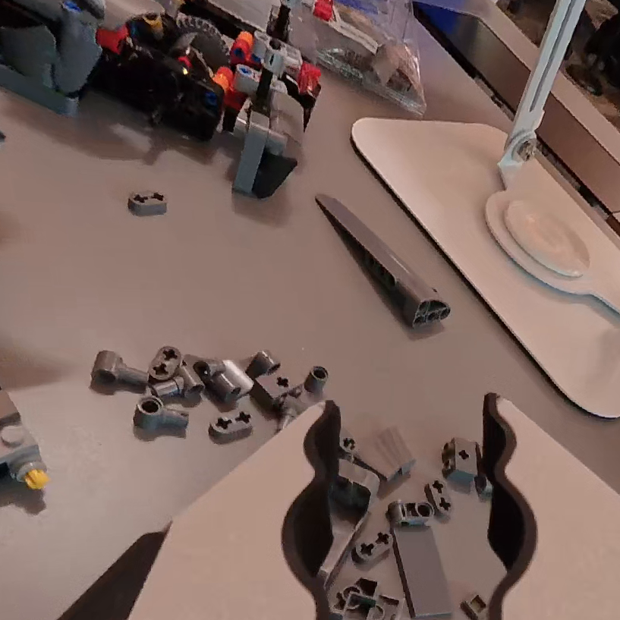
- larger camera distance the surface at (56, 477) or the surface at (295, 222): The surface at (295, 222)
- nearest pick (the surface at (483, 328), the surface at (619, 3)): The surface at (483, 328)
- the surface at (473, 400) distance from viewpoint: 26 centimetres
